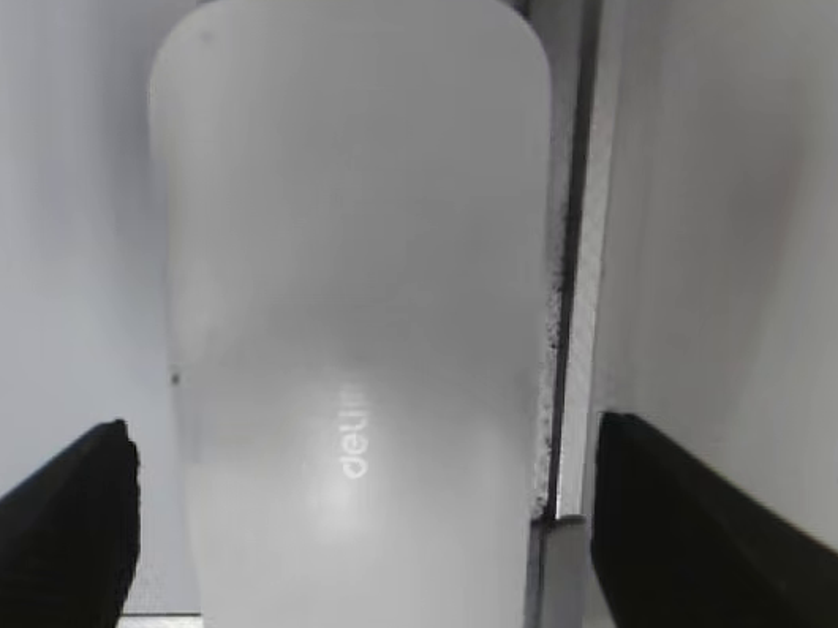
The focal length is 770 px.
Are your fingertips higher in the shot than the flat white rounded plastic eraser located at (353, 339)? No.
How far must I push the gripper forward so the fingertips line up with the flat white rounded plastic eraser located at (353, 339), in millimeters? 20
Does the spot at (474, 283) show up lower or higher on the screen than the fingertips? Higher.
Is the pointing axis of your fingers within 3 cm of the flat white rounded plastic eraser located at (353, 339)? Yes.
